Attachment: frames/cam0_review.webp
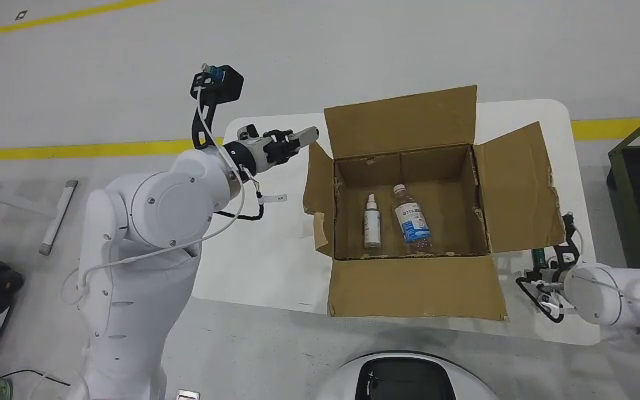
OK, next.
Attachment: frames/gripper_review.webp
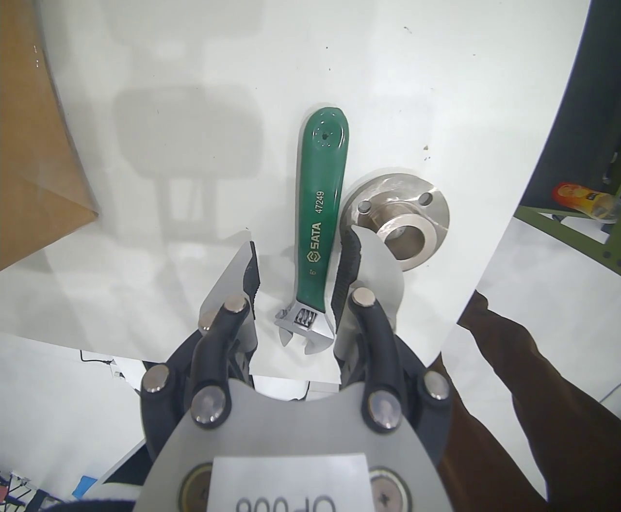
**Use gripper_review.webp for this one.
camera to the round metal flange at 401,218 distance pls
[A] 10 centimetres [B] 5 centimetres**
[A] 10 centimetres

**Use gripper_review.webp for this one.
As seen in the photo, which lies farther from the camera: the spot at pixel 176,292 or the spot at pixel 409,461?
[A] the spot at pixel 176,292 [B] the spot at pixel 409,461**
[A] the spot at pixel 176,292

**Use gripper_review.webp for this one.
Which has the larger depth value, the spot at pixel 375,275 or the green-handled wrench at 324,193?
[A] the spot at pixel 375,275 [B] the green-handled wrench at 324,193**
[B] the green-handled wrench at 324,193

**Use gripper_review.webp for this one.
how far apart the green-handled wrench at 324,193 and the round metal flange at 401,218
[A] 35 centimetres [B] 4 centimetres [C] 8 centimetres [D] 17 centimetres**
[B] 4 centimetres

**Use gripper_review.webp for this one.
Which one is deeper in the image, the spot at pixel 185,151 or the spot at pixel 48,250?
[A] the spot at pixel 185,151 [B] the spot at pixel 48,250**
[B] the spot at pixel 48,250

